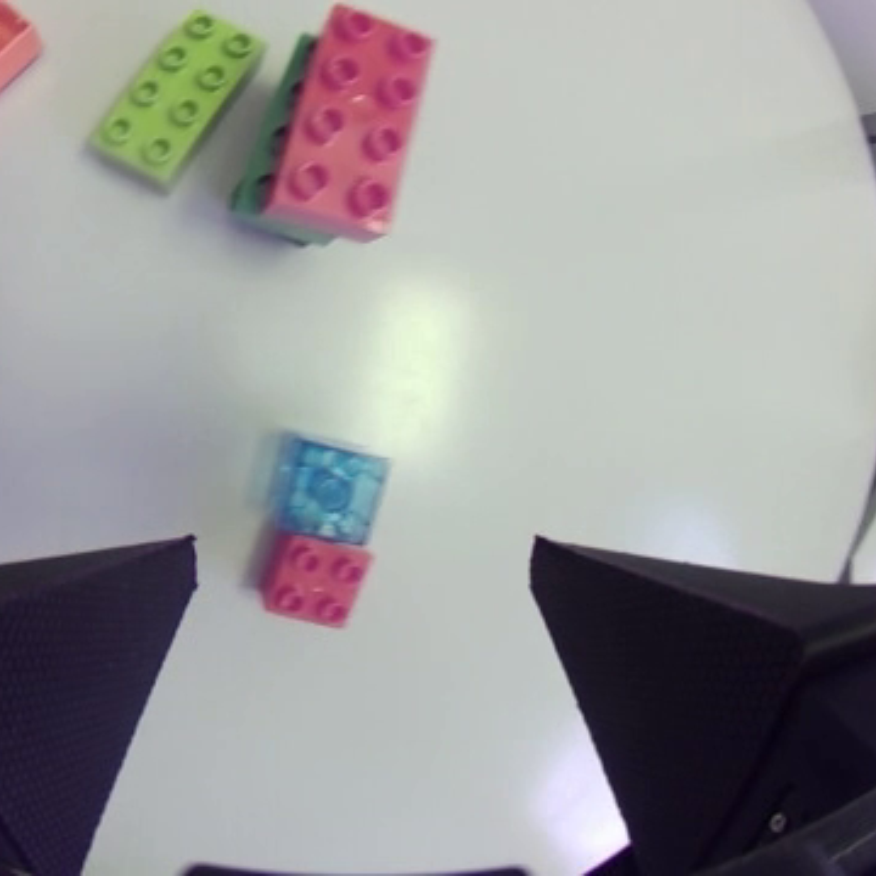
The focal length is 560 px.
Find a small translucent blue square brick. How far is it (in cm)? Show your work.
Pixel: (329, 475)
Edges: (279, 480), (375, 505)
Apparent size = √((375 - 279)² + (505 - 480)²) = 99 px
Physical size ≈ 3.4 cm
Depth = focal length × physical size / apparent size = 560 × 3.4 / 99 = 19.2 cm
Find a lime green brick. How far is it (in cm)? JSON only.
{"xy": [166, 110], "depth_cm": 15.4}
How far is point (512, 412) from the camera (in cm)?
22.5
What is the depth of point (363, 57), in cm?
12.6
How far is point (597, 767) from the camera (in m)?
0.279
